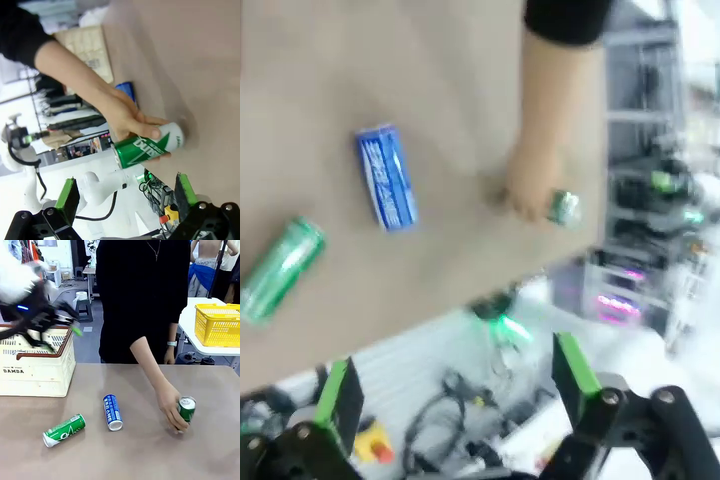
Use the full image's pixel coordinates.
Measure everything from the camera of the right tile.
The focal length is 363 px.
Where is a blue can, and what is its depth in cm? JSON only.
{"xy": [388, 177], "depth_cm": 43.0}
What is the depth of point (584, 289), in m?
2.776
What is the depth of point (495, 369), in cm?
94.1
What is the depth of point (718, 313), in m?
2.025
